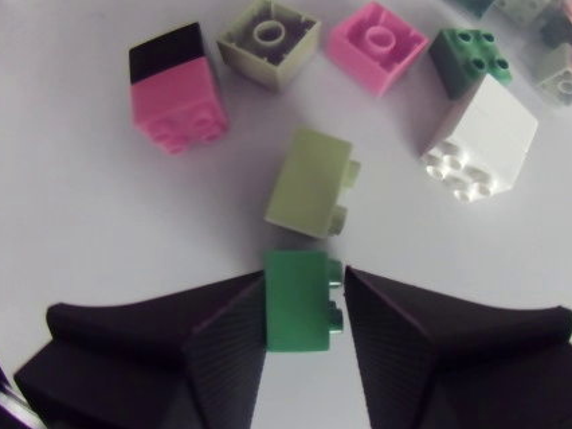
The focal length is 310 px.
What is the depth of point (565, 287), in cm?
12.2
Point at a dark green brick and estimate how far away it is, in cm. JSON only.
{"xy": [298, 305], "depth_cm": 8.6}
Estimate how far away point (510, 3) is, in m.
0.112
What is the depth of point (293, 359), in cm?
11.1
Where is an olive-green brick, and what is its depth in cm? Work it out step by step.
Position in the image: (312, 184)
Opposite edges: (294, 230), (330, 136)
Size in pixels = √((330 - 294)² + (230 - 136)²) = 101 px
Real size ≈ 3.1 cm
Distance from the camera = focal length · real size / size in pixels = 310 · 3.1 / 101 = 9.5 cm
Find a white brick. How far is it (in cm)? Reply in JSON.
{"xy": [478, 135], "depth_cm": 10.0}
